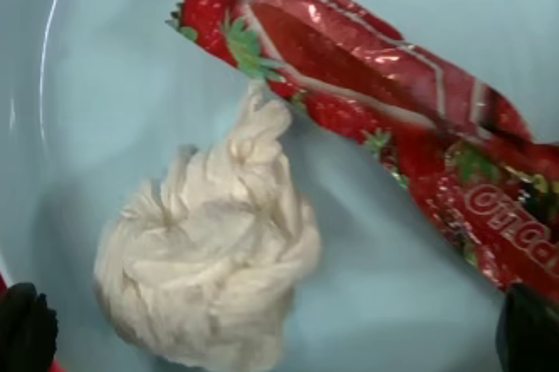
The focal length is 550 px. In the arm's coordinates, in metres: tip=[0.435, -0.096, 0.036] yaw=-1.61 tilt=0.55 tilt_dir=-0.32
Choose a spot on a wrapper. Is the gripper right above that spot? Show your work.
Wrapper: pixel (410, 103)
Where the gripper would land: (257, 289)
Gap right in the image ≈ 0.032 m
Gap up in the image ≈ 0.038 m
Image right, in the arm's axes = (cos(yaw), sin(yaw)) = (cos(-1.61), sin(-1.61)) = (-0.039, -0.999)
Image up, in the arm's axes = (-sin(yaw), cos(yaw)) = (0.999, -0.039)
Move = gap right × image right + gap up × image up = 0.032 × (-0.039, -0.999) + 0.038 × (0.999, -0.039) = (0.037, -0.033) m
Target = tip + move = (0.435, -0.096) + (0.037, -0.033) = (0.472, -0.129) m
Distance to move = √(0.037² + (-0.033)²) = 0.050 m
Lined up (within 0.02 m)? 0.050 ≥ 0.02, so no
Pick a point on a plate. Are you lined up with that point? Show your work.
Plate: pixel (74, 20)
Where the gripper would land: (257, 289)
Gap right in the image ≈ -0.039 m
Gap up in the image ≈ 0.057 m
Image right, in the arm's axes = (cos(yaw), sin(yaw)) = (cos(-1.61), sin(-1.61)) = (-0.039, -0.999)
Image up, in the arm's axes = (-sin(yaw), cos(yaw)) = (0.999, -0.039)
Move = gap right × image right + gap up × image up = -0.039 × (-0.039, -0.999) + 0.057 × (0.999, -0.039) = (0.058, 0.037) m
Target = tip + move = (0.435, -0.096) + (0.058, 0.037) = (0.493, -0.059) m
Distance to move = √(0.058² + 0.037²) = 0.069 m
Lined up (within 0.02 m)? 0.069 ≥ 0.02, so no
